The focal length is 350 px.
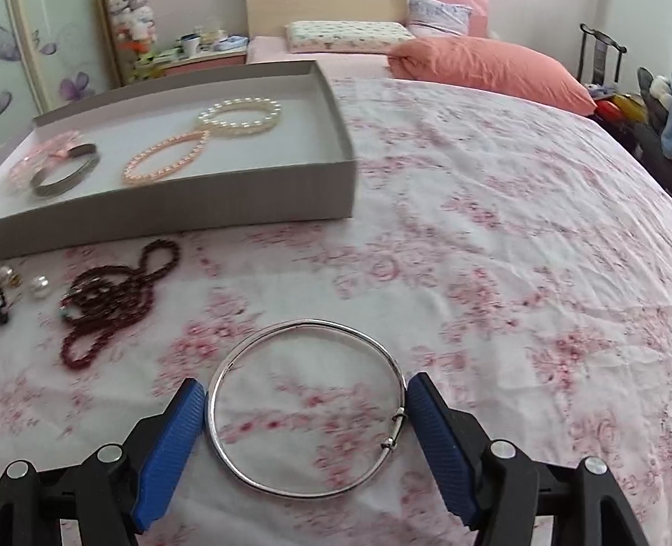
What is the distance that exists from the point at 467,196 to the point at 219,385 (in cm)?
17.7

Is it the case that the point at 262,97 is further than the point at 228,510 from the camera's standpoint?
Yes

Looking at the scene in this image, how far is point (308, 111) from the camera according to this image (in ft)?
0.890

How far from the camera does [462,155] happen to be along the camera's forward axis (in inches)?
9.45

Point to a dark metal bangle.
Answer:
(62, 176)

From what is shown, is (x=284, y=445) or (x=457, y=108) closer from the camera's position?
(x=284, y=445)

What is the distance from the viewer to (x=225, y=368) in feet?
0.406

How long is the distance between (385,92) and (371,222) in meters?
0.215

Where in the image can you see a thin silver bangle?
[244,476]

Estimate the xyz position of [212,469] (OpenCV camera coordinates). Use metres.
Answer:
(-0.041, 0.066, 0.098)

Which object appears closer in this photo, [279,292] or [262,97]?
[279,292]

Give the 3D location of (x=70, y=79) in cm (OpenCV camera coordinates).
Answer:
(-128.7, -100.3, 115.8)

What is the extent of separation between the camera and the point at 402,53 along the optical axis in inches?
45.16

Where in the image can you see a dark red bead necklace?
(108, 300)

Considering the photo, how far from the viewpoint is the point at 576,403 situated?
0.385 feet

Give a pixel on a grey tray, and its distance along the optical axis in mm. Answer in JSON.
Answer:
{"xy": [172, 208], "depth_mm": 157}

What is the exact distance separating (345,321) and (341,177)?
6.7cm

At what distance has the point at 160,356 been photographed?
125mm

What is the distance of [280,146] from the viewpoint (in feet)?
0.760

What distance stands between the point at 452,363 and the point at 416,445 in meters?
0.037

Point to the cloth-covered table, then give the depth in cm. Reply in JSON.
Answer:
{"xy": [506, 291], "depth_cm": 15.6}

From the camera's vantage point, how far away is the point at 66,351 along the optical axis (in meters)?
0.121
